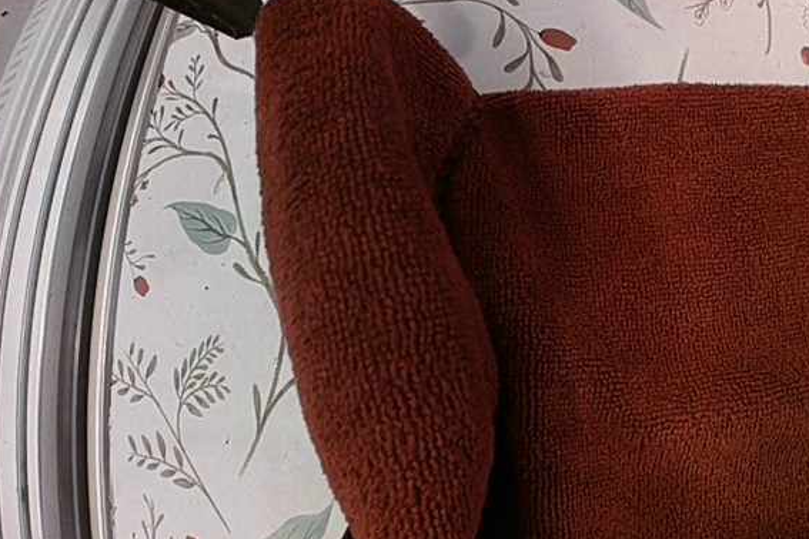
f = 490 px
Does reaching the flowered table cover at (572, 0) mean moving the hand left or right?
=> Right.
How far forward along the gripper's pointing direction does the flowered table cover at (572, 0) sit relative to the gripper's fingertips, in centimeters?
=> 9.4cm.
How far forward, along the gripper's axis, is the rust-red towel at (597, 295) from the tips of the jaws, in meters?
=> 0.024m.
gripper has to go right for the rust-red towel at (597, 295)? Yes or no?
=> Yes.
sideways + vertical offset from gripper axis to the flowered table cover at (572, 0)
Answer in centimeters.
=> Right 4.9cm, up 10.2cm.
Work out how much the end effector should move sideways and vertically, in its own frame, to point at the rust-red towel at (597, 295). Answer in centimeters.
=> Right 3.8cm, up 3.6cm.
